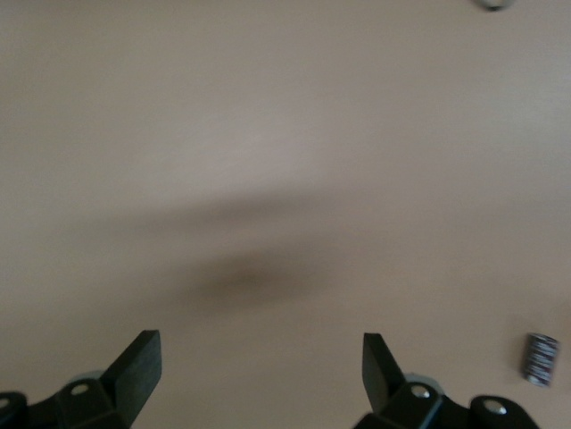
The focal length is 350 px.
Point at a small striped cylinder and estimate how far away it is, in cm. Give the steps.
Location: (538, 357)
Edges: (533, 384), (544, 335)
Size in the image = √((544 − 533)² + (384 − 335)²) = 50 px
Real size ≈ 6.7 cm
Depth = focal length × real size ÷ size in the image = 350 × 6.7 ÷ 50 = 46.9 cm
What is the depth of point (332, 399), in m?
0.438
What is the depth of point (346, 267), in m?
0.422
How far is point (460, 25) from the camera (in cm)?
41.0
